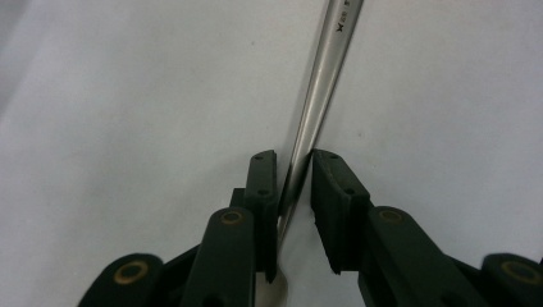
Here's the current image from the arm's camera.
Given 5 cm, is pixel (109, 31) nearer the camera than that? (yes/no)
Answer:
no
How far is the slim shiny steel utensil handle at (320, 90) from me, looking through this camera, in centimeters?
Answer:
11.1
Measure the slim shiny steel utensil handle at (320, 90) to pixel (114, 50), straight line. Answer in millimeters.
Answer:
84
